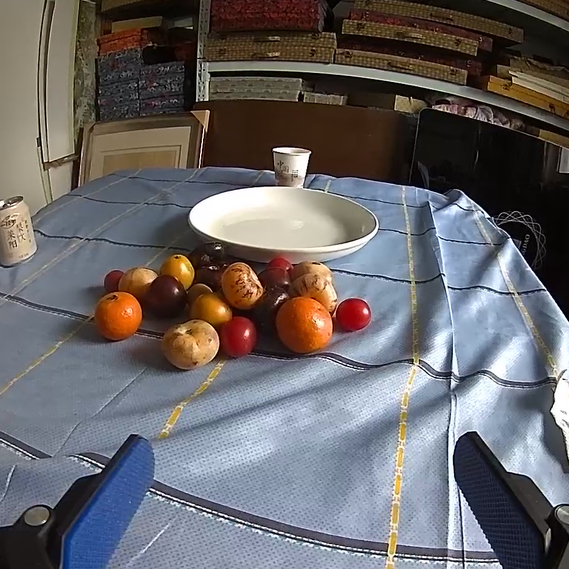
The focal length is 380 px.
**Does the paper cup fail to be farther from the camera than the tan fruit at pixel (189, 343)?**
no

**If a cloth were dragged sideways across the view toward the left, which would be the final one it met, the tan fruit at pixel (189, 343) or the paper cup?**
the tan fruit

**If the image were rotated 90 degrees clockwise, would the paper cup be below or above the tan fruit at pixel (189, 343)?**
below

